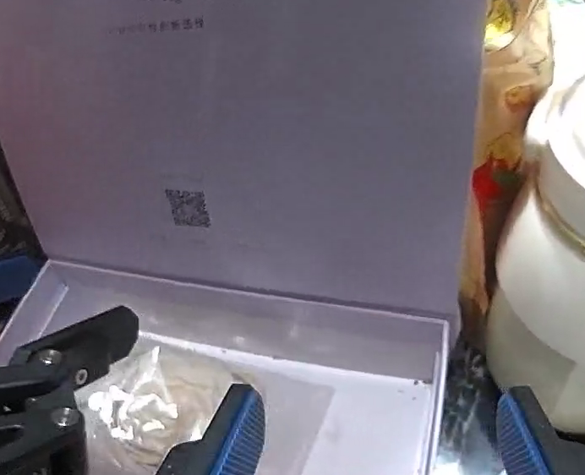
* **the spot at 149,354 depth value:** 26.0 centimetres
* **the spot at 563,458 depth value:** 8.0 centimetres
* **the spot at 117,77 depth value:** 18.4 centimetres
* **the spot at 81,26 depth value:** 17.5 centimetres
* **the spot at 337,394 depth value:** 24.6 centimetres
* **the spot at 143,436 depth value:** 24.0 centimetres
